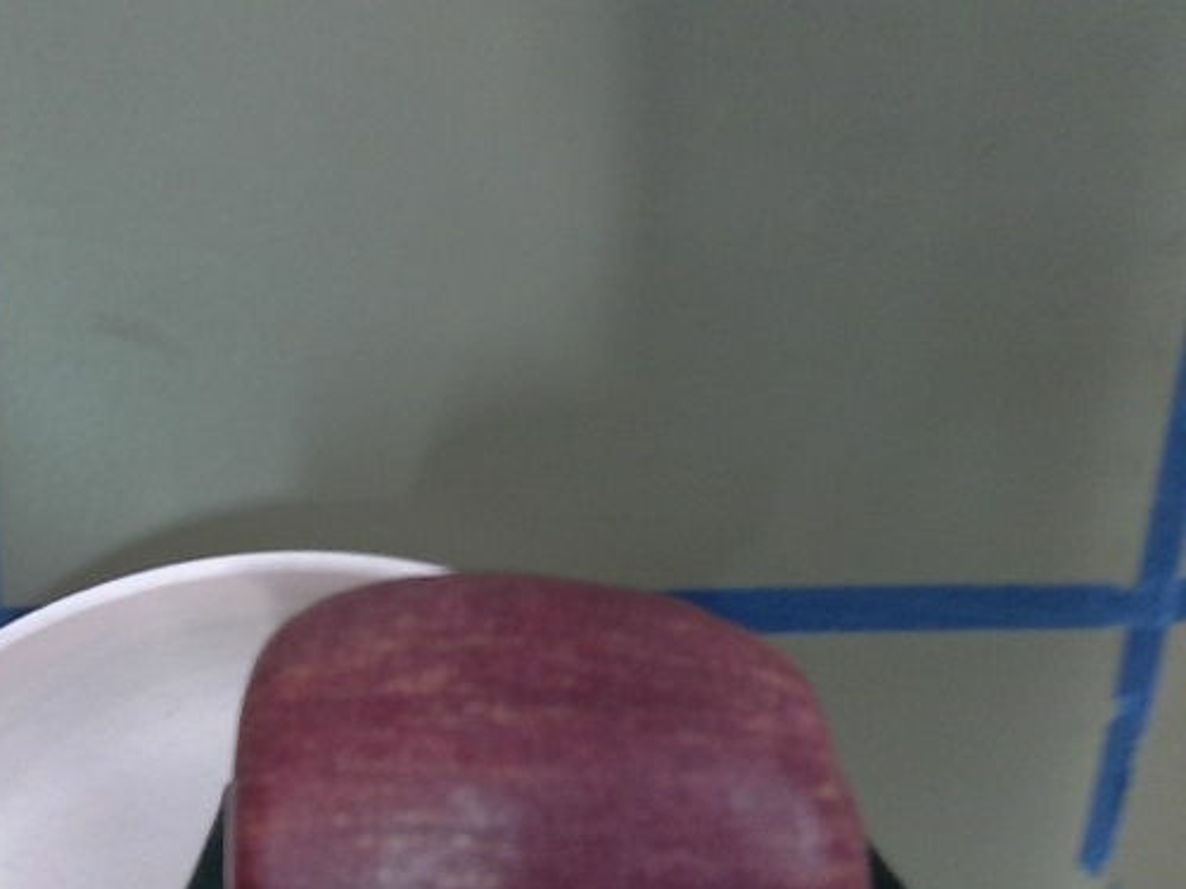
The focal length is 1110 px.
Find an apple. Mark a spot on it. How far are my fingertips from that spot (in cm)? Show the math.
Where the fingertips would meet: pixel (526, 833), depth ≈ 15.9 cm
Apple: pixel (551, 871), depth ≈ 10.8 cm
Ahead = object depth - fingertip depth = 10.8 - 15.9 = -5.1 cm
Right of the fingertips ≈ -0.1 cm
Down from the fingertips ≈ -0.9 cm
Straight-line distance = √(ahead² + right² + down²) = √((-5.1)² + (-0.1)² + (-0.9)²) = 5.2 cm
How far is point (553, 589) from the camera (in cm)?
13.6
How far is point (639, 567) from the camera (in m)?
0.231
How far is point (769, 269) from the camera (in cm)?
21.8
